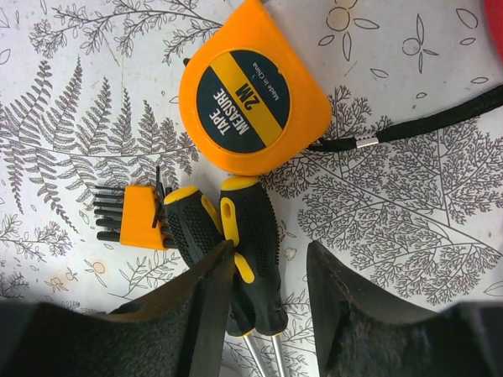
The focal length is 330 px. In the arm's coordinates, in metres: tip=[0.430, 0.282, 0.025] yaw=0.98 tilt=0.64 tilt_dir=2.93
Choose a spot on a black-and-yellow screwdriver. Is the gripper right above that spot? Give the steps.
Black-and-yellow screwdriver: at (193, 217)
Where the gripper would land: (270, 246)
Error right in the image: about -0.035 m
Error up in the image: about 0.011 m
Image right, in the arm's axes = (cos(yaw), sin(yaw)) = (cos(0.98), sin(0.98)) = (0.557, 0.830)
Image up, in the arm's axes = (-sin(yaw), cos(yaw)) = (-0.830, 0.557)
Move = error right * image right + error up * image up = -0.035 * (0.557, 0.830) + 0.011 * (-0.830, 0.557) = (-0.029, -0.023) m
New position = tip + move = (0.430, 0.282) + (-0.029, -0.023) = (0.401, 0.259) m
Distance to move = sqrt((-0.029)^2 + (-0.023)^2) = 0.037 m
Lined up (within 0.02 m)? 0.037 >= 0.02, so no
